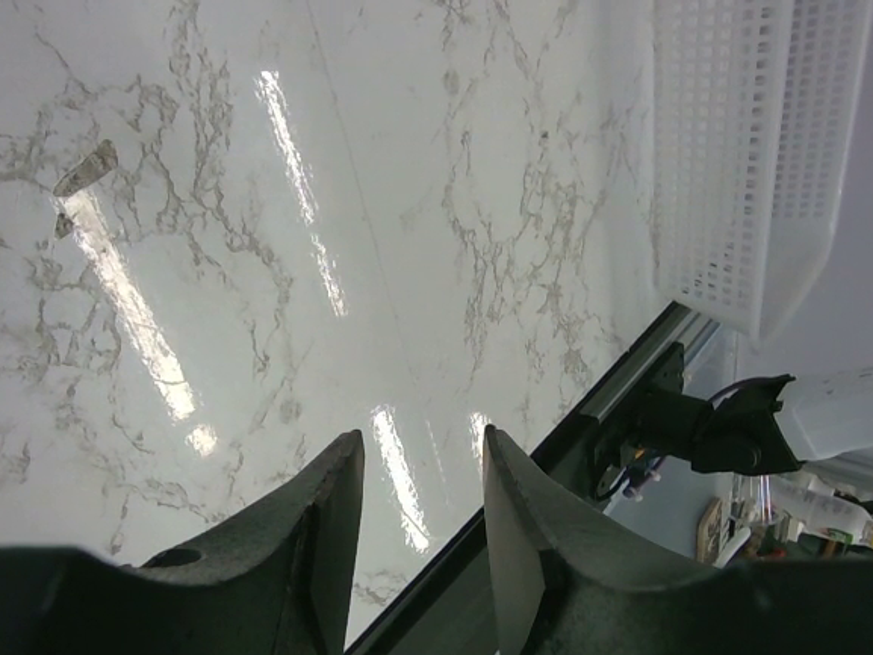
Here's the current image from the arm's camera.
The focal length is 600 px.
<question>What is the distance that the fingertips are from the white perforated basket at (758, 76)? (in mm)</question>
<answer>412mm, roughly.</answer>
